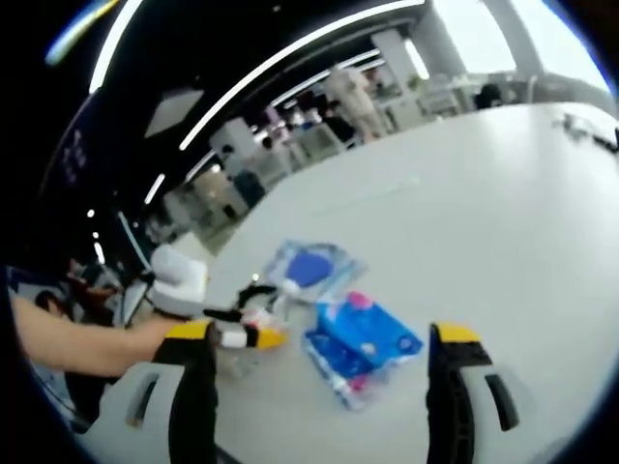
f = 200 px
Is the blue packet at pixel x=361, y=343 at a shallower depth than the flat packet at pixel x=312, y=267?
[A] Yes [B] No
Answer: A
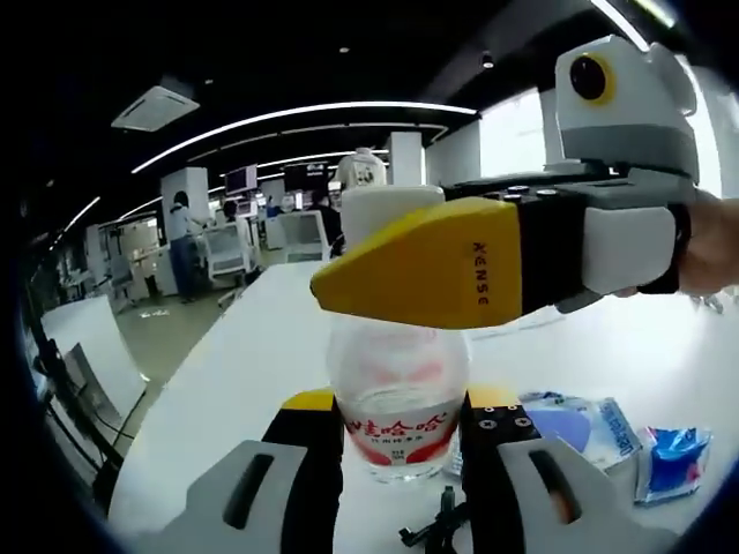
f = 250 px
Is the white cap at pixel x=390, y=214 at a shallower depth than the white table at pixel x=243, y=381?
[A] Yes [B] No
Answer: A
